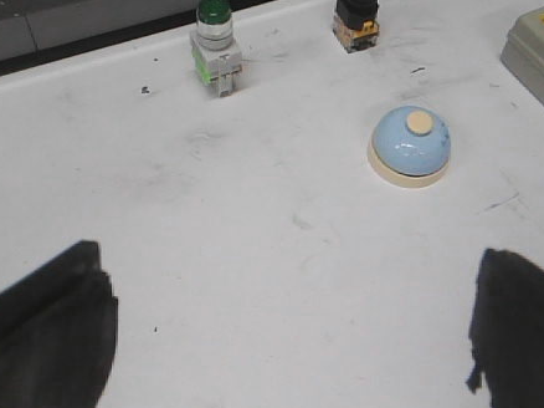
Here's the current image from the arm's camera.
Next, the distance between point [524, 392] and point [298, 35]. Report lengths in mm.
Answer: 479 mm
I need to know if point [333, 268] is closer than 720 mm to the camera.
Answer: Yes
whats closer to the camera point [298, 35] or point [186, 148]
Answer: Point [186, 148]
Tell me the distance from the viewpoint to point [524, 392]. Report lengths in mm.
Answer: 96 mm
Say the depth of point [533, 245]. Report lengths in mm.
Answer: 435 mm
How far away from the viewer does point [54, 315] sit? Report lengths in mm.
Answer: 92 mm
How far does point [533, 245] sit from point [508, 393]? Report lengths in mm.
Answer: 366 mm
